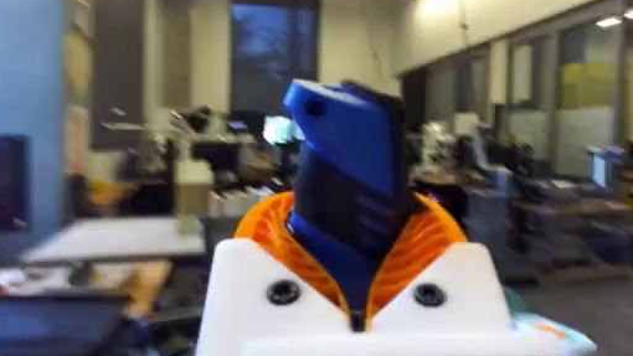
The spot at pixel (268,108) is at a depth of 20 feet.
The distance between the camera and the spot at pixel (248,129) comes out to 18 feet.
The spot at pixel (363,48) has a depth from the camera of 21 feet.
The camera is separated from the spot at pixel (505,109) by 17 feet.
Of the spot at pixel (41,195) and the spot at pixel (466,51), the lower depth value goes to the spot at pixel (41,195).
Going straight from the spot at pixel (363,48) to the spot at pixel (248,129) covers 7 feet.
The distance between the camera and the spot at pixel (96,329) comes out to 3 feet.
